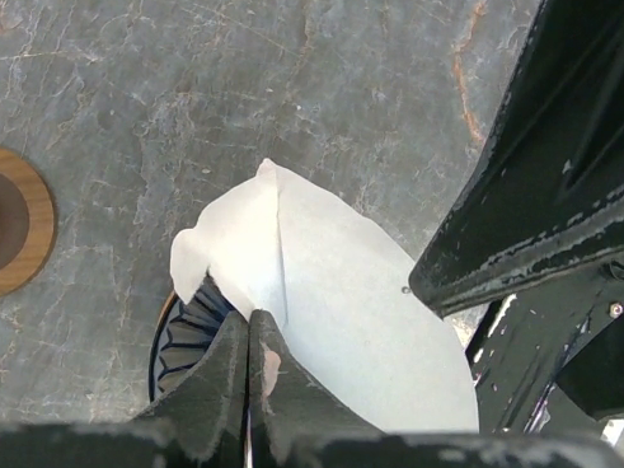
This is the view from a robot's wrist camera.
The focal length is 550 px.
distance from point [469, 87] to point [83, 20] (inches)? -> 11.0 inches
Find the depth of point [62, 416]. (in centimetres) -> 33.8 centimetres
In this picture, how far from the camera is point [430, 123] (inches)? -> 16.4 inches
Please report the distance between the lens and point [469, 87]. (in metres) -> 0.426 metres
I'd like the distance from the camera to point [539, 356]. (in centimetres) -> 41.8 centimetres
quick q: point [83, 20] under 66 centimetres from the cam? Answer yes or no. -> yes
